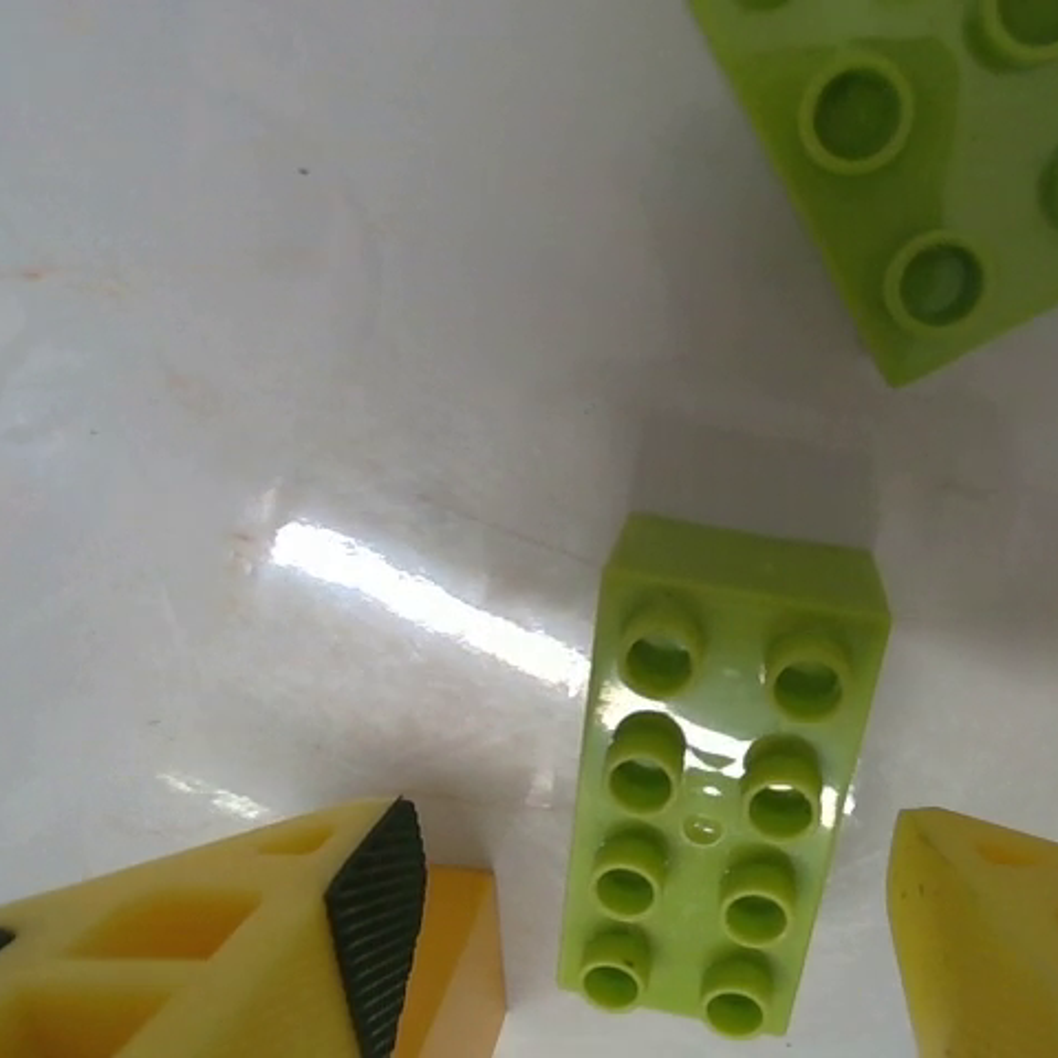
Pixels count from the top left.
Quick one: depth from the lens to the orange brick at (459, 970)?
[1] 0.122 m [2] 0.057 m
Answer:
[1] 0.122 m
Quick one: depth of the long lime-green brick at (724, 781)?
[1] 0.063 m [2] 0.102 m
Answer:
[2] 0.102 m
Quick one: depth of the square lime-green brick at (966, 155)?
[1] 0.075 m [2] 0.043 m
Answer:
[1] 0.075 m
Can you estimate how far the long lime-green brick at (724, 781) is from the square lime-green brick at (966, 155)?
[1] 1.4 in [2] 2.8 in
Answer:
[2] 2.8 in
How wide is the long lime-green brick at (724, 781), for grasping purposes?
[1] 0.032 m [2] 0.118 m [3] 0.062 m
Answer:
[1] 0.032 m
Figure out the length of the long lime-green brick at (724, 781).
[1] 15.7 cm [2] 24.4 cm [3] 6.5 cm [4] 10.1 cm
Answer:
[3] 6.5 cm
